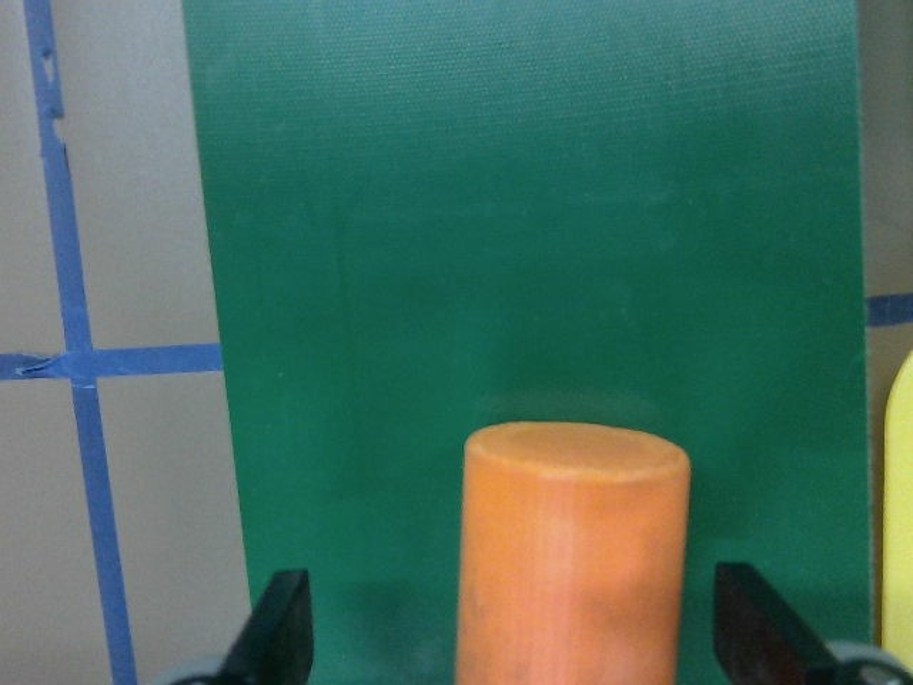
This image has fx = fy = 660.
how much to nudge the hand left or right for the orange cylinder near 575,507 1.0 cm to the right.
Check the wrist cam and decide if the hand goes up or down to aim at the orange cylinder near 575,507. Up.
